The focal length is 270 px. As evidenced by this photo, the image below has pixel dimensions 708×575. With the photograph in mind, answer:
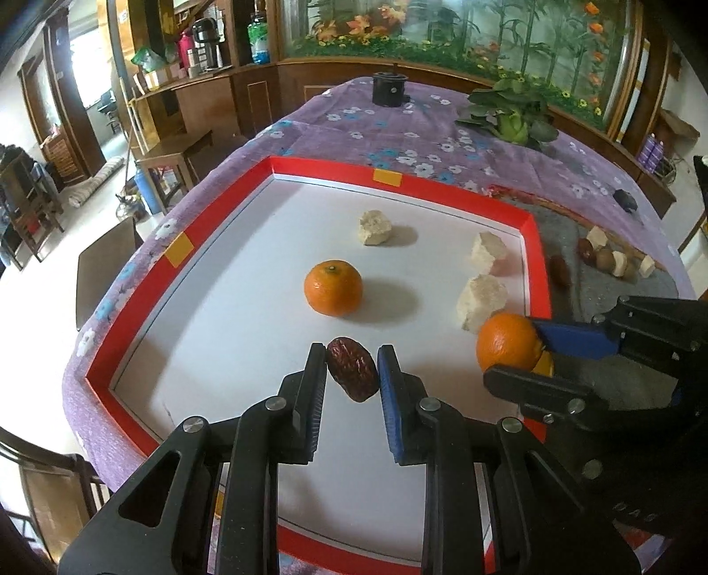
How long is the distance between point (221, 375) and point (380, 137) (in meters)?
0.337

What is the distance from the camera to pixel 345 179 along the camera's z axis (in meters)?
0.240

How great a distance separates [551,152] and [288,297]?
54.2 cm

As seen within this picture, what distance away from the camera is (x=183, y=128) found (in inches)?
54.25

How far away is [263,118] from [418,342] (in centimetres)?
149.6

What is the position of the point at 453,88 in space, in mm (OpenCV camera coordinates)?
(464, -906, 923)

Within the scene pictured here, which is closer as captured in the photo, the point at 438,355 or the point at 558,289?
the point at 438,355

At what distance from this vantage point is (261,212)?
226 mm

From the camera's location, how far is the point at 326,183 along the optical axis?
0.248 m

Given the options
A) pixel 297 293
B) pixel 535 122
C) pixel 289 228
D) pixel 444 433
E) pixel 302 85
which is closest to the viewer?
pixel 444 433

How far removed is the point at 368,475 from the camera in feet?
0.367

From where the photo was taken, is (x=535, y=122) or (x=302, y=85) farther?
(x=302, y=85)

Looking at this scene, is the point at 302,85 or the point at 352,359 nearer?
the point at 352,359

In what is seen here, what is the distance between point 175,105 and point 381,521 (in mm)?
2271

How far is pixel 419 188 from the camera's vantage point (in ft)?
0.721

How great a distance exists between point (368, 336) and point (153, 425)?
147 mm

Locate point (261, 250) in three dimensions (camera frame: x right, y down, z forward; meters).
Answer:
(-0.068, -0.030, 0.199)

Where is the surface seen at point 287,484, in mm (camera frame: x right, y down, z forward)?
(-31, 98, 108)

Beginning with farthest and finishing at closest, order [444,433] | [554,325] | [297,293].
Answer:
[297,293] > [554,325] > [444,433]

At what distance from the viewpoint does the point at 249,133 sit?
48.75 inches

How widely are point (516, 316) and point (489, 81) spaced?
1.349 m

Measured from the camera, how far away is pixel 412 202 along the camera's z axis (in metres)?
0.232

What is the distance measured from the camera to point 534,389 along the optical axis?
0.087m
